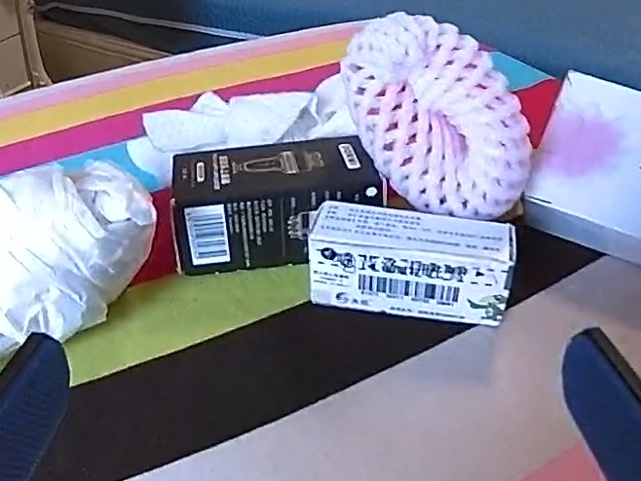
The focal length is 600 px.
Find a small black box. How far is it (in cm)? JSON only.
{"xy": [245, 208], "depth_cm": 23.1}
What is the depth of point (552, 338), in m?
0.209
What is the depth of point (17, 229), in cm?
18.7
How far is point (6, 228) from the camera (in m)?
0.187
